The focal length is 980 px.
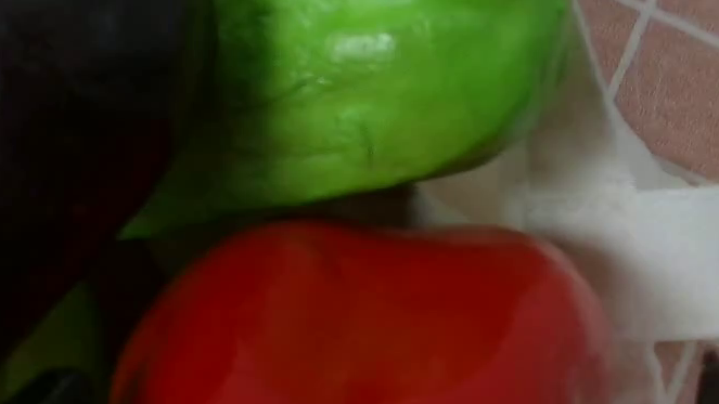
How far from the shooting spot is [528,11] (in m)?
0.143

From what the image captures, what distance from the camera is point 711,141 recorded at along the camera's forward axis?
0.986 feet

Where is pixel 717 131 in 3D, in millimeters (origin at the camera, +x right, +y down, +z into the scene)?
(109, -22, 301)

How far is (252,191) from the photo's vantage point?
15.1 cm

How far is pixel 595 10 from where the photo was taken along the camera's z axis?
0.976ft

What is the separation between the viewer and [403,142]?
0.144 metres

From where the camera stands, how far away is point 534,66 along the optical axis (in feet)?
0.475

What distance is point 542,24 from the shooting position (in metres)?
0.145

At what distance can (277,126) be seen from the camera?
0.480 ft

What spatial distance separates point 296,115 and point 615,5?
0.600 ft

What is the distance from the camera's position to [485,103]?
0.144m

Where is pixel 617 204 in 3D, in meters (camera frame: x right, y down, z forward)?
(0.046, 0.000, 0.178)

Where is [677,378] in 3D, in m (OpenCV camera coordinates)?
(0.092, 0.051, 0.291)
